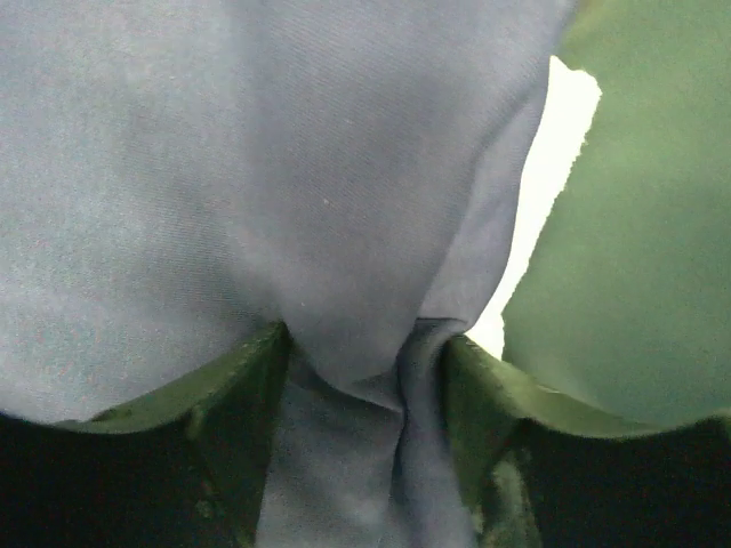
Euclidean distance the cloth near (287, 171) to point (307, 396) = 7.4 cm.
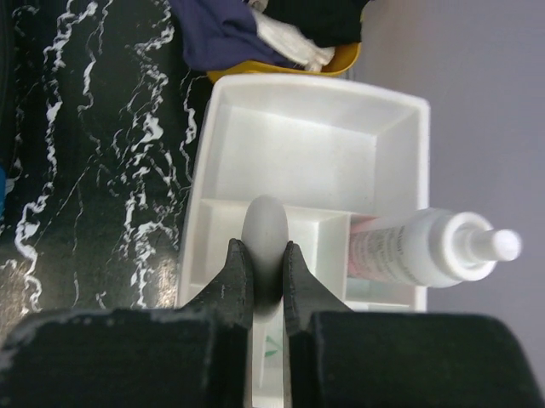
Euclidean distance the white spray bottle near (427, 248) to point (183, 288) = 16.1 cm.
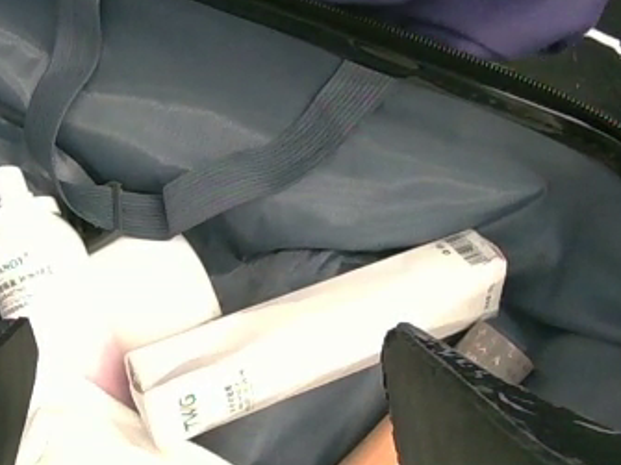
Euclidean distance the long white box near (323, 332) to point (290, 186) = 6.6 cm.
